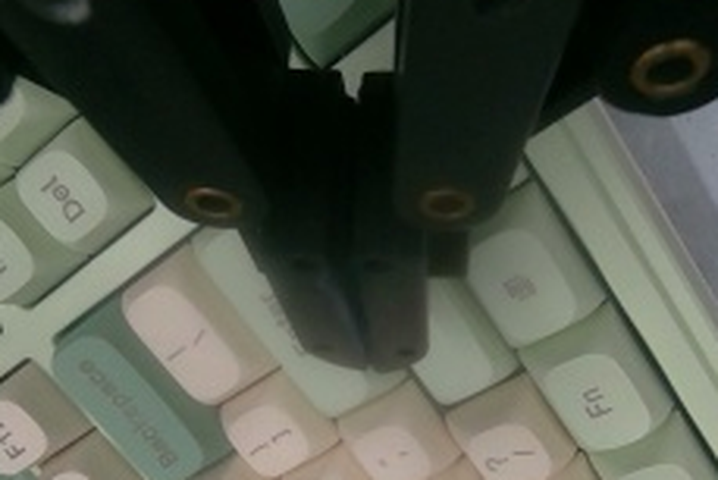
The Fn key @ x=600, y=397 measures 0.017 m across.
